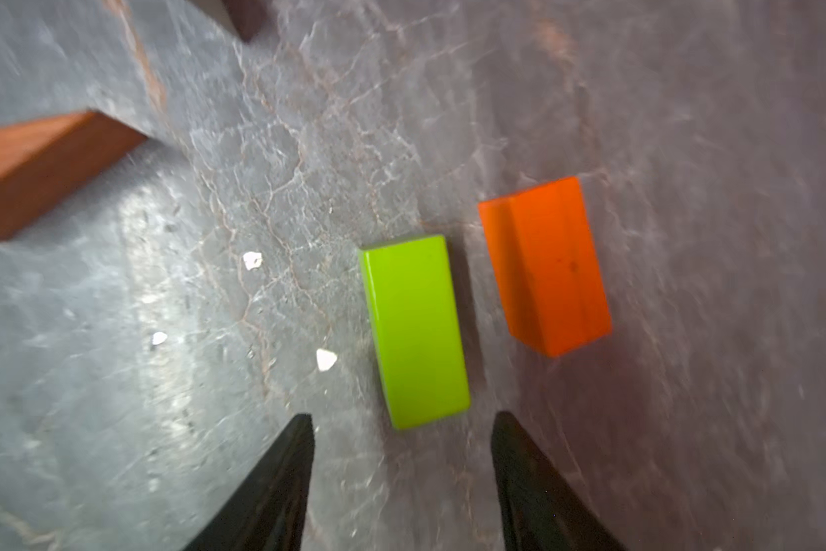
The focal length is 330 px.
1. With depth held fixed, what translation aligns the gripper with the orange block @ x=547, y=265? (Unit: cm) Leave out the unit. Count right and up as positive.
(5.5, 2.6)
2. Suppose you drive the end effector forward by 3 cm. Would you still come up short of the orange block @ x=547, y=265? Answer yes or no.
yes
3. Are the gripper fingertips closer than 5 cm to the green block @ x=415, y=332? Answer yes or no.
yes
